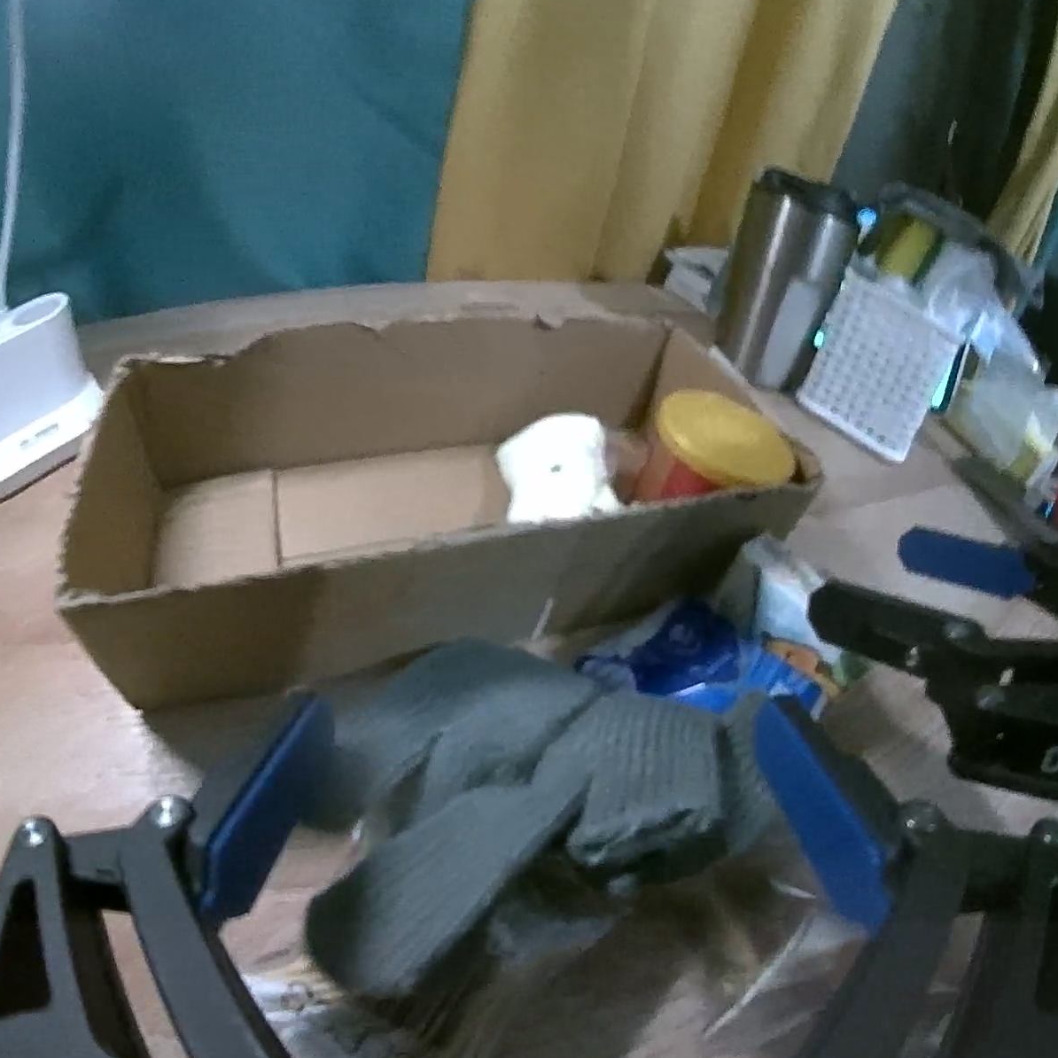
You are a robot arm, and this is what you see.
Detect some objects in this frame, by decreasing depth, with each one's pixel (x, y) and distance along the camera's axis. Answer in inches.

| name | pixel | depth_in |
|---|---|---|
| white object | [693, 275] | 19.2 |
| white object | [877, 369] | 12.5 |
| white object | [958, 291] | 10.2 |
| cardboard box | [322, 501] | 8.7 |
| white object | [556, 468] | 8.3 |
| red container yellow lid | [725, 442] | 7.4 |
| blue plastic package | [686, 651] | 6.9 |

